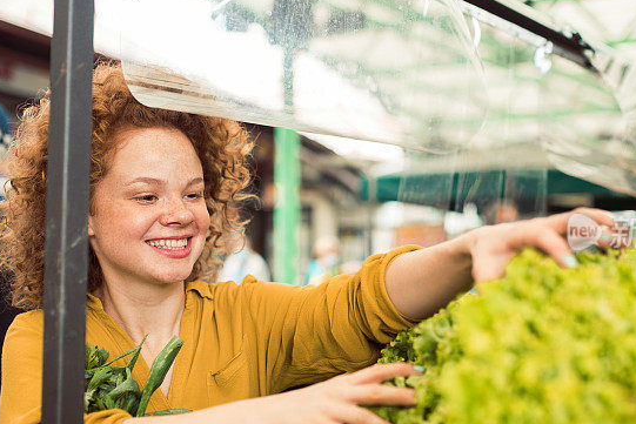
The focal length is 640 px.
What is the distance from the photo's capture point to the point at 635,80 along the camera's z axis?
3170mm

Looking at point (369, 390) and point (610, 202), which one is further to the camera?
point (610, 202)

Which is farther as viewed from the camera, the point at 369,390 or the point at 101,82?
the point at 101,82

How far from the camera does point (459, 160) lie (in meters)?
3.10

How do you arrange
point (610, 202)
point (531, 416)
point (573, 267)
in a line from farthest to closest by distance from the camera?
point (610, 202) > point (573, 267) > point (531, 416)

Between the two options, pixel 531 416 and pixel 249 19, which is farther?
pixel 249 19

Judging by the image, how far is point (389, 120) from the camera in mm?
1728

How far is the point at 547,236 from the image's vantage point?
112 cm

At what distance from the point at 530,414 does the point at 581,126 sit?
9.49ft

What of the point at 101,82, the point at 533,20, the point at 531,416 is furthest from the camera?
the point at 533,20

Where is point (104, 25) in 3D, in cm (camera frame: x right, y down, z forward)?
(-48, -42, 148)

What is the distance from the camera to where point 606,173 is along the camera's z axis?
3346 millimetres

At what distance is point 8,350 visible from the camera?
1449 mm

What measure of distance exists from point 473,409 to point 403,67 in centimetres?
119

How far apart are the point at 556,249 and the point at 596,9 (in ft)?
30.5

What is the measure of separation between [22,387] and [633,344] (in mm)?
1163

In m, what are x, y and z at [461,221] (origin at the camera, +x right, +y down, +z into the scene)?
(0.75, 0.05, 3.29)

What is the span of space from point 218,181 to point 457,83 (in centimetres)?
85

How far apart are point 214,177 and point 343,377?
42.5 inches

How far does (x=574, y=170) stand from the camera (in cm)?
324

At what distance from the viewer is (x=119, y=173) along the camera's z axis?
1695 mm

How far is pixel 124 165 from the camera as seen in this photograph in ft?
5.57

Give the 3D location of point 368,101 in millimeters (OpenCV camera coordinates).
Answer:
(134, -290, 1683)
